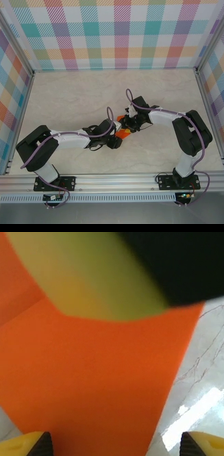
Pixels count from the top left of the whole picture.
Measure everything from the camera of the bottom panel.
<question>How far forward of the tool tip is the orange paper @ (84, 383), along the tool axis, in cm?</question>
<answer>The orange paper @ (84, 383): 2.1cm.</answer>
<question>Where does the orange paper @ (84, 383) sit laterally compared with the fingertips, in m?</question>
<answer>From here, 0.013m left.</answer>
